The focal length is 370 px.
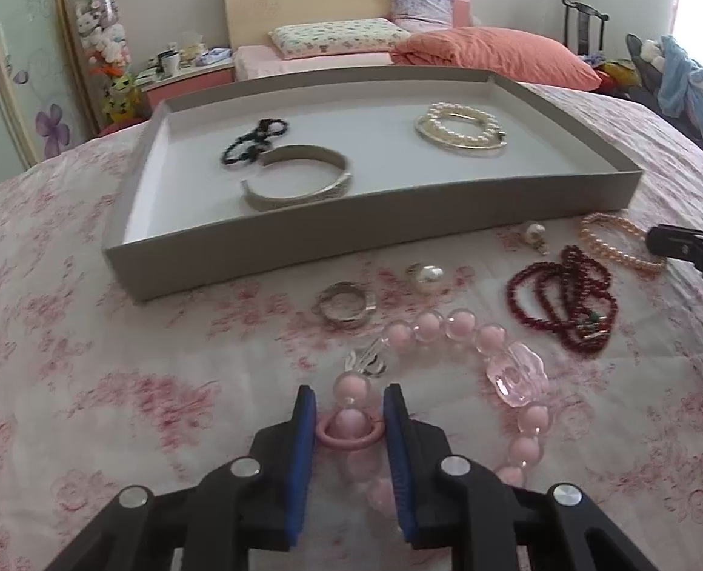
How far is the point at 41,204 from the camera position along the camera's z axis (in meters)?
0.231

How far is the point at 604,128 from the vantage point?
1.109 feet

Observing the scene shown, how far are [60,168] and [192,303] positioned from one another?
27.8 centimetres

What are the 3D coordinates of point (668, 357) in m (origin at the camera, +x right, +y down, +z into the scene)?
(0.163, 0.034, 0.136)

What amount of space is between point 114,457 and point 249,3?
2.165 m

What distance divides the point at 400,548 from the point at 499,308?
0.108 m

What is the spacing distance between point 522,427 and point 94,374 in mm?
175

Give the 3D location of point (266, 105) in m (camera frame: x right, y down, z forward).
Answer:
(-0.074, -0.159, 0.295)

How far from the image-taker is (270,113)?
294 mm

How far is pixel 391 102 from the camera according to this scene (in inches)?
12.26

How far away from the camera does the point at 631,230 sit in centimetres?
20.4

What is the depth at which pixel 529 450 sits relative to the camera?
11.0 cm

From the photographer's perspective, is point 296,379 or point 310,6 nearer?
point 296,379

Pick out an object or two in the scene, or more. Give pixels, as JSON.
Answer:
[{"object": "pink bead bracelet", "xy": [464, 330]}]

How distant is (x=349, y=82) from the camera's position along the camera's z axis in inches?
12.04

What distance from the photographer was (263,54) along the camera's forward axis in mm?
1541

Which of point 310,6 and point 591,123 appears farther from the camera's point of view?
point 310,6
